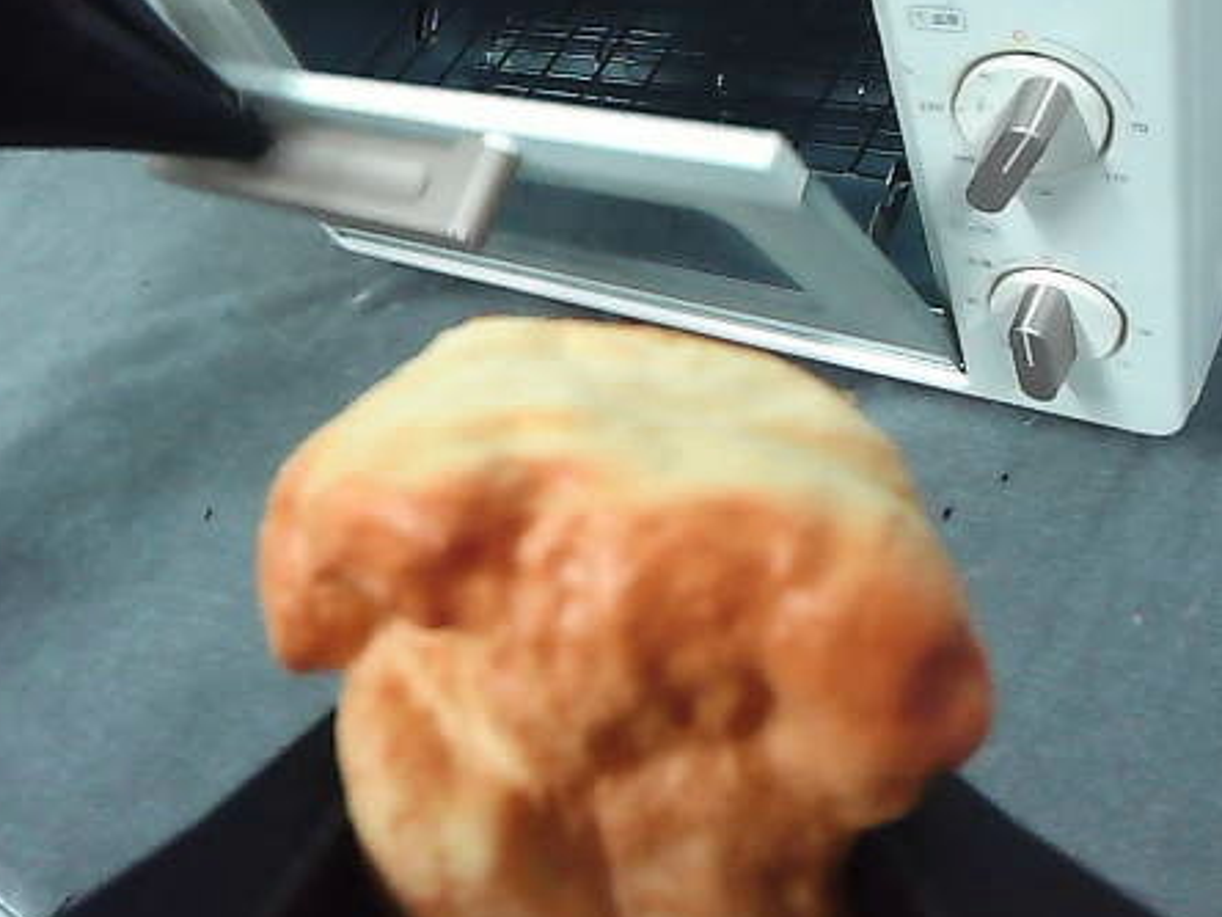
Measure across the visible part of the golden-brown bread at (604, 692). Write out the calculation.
Actual span ≈ 4.5 cm
Edges: (351, 816), (932, 532)
Apparent span = √((932 - 351)² + (816 - 532)²) = 647 px
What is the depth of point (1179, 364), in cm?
34.0
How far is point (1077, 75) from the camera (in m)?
0.27
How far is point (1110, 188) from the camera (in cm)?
29.5
